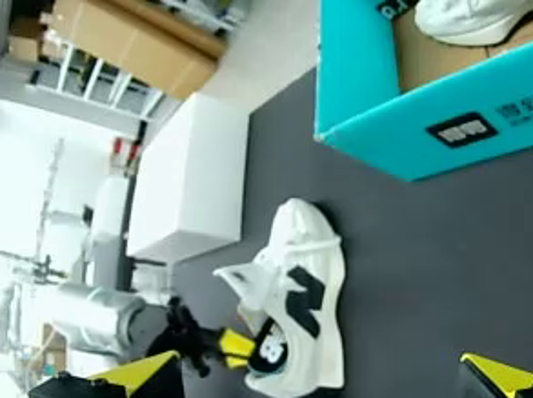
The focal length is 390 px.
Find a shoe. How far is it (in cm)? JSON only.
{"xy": [290, 288], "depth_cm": 49.0}
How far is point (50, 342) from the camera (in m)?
3.33
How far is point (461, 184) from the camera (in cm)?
42.3
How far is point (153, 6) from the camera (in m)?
2.85
